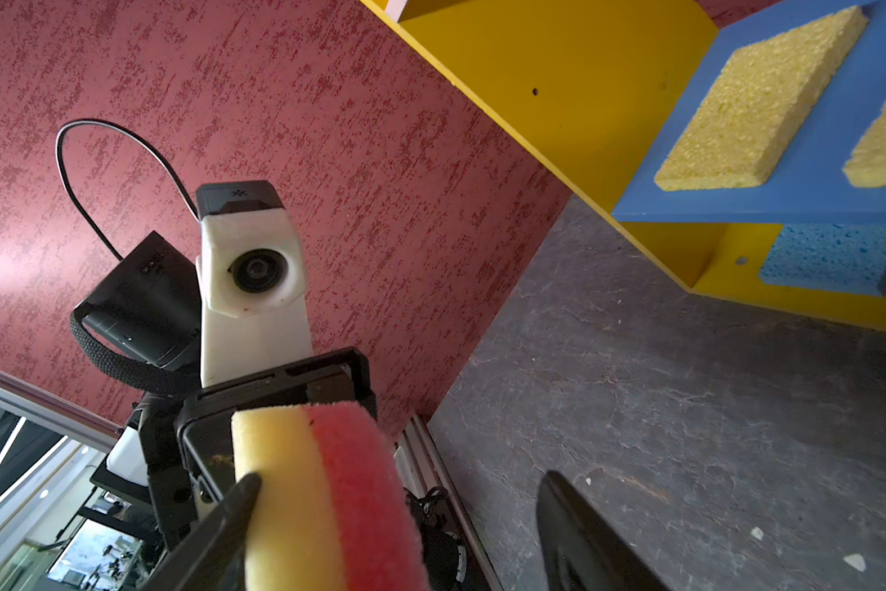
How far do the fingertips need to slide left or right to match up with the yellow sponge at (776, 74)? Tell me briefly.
From here, 272 millimetres right.
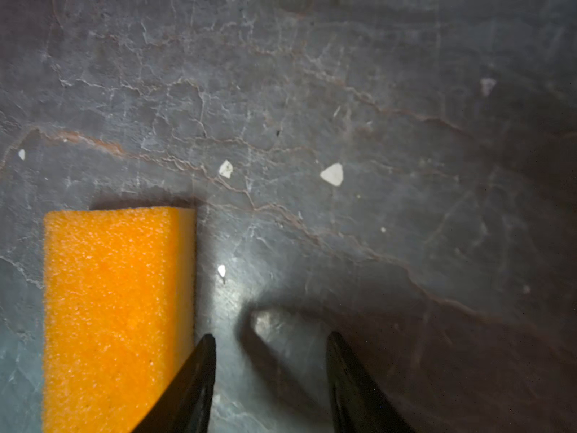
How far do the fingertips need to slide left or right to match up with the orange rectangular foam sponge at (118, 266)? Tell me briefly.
From here, 62 millimetres left.
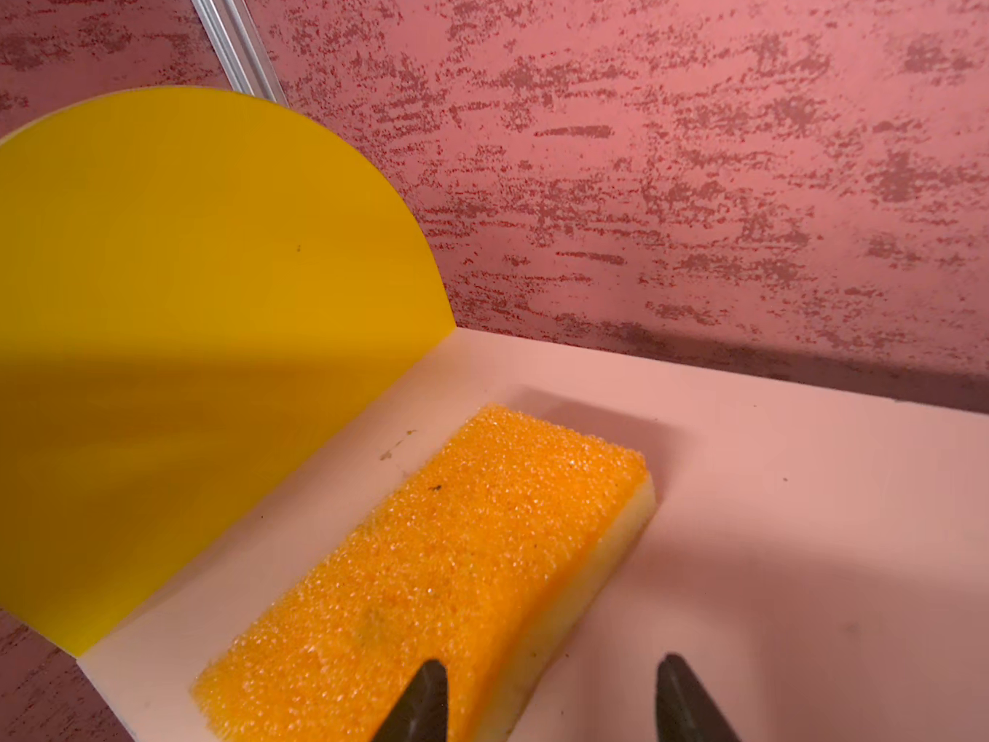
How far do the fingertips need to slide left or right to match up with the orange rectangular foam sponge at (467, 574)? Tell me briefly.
From here, 19 millimetres left.
